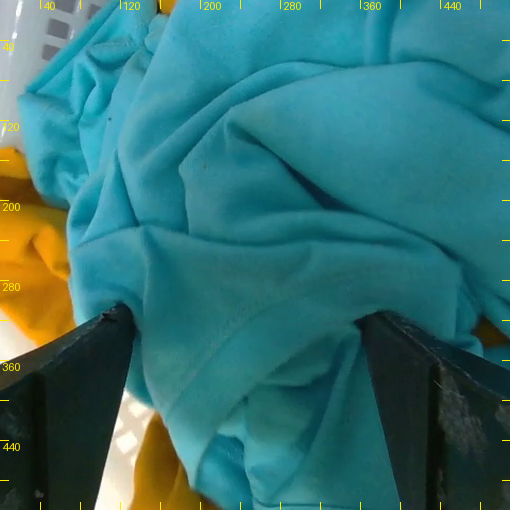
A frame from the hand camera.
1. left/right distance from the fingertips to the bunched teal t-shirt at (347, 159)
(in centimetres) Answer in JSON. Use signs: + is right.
{"right_cm": 2.6}
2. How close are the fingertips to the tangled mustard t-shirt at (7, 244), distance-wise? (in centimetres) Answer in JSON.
{"estimate_cm": 11.6}
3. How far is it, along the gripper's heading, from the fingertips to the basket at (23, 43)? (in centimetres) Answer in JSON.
{"estimate_cm": 10.4}
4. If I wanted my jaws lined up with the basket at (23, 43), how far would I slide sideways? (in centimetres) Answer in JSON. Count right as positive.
{"right_cm": -9.1}
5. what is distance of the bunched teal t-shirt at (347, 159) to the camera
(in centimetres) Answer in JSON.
{"estimate_cm": 11.6}
